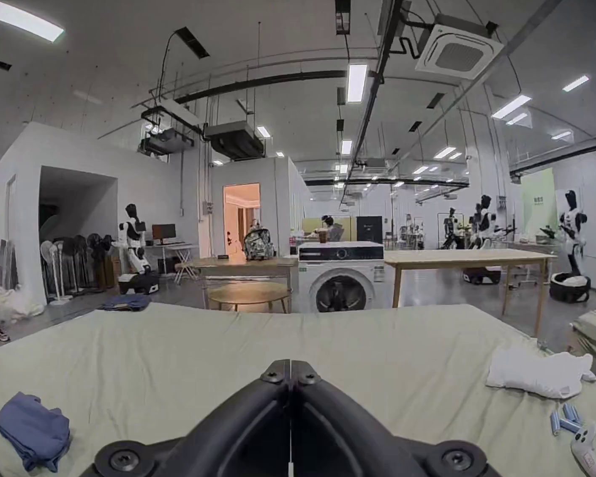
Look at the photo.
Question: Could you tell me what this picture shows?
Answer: A robot gripper reaches over a wide surface covered in pale fabric, with tables, a front-loading appliance and several robots in a large indoor workspace behind it.

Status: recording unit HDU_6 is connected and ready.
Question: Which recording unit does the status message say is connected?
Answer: HDU_6

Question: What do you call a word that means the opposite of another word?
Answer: An antonym

Question: If you measured straight from the pale green bed @ <191, 352> to pixel <242, 125> with a ruler, what would you get?
Answer: Roughly 5.48 m

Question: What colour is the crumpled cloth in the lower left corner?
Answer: The crumpled cloth is a greyish blue.

Question: How far off is pixel <216, 184> from whoever took this picture?
Answer: Roughly 6.84 m

Question: For this image, is the camera closer to pixel <296, 317> or not, when compared with the pale green bed @ <191, 352>? True or false?
Answer: False

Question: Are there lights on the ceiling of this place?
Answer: Yes, there are several lights on the ceiling.

